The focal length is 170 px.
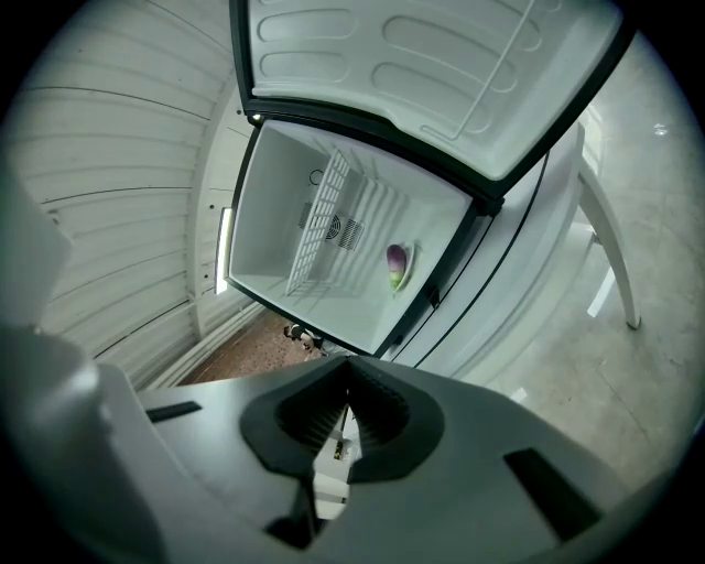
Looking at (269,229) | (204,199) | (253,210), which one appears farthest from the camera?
(204,199)

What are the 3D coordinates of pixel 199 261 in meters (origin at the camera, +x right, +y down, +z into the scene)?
(-1.929, -0.219, 1.680)

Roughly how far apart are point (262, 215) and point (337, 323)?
34.0 cm

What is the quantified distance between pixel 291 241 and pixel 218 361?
3138 millimetres

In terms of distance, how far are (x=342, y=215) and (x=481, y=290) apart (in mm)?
411

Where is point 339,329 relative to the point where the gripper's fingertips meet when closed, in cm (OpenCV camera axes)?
(-2.2, 7.1, 28.6)

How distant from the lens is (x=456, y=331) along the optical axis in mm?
231

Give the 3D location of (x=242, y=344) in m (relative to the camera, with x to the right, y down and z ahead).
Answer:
(-2.118, 1.275, 2.787)

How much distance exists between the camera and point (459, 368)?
20.7cm

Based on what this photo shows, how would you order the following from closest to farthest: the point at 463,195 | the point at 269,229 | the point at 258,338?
the point at 463,195
the point at 269,229
the point at 258,338

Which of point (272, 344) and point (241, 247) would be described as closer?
point (241, 247)

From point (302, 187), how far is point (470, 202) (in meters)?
0.449

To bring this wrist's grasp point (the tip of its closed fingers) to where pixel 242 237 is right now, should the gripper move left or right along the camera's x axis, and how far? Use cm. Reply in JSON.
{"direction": "left", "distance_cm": 26.4}

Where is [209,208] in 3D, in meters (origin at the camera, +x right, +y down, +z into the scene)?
(-1.764, -0.872, 1.610)

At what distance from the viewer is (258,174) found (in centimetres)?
30.8

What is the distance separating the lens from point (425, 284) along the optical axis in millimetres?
300

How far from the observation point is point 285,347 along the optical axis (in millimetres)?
3143

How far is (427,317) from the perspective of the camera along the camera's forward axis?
32.4 centimetres

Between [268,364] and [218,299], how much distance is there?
1480 millimetres

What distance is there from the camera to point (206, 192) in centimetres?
138.8

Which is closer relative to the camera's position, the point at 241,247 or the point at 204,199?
the point at 241,247

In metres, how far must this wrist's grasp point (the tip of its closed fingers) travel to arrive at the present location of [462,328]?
0.211

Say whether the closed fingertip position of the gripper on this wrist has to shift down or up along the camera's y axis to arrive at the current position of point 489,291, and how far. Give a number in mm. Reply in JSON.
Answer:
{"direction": "up", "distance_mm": 35}

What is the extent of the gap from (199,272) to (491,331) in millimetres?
2701

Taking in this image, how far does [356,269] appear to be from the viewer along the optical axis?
540 mm

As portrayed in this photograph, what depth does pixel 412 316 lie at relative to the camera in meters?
0.334
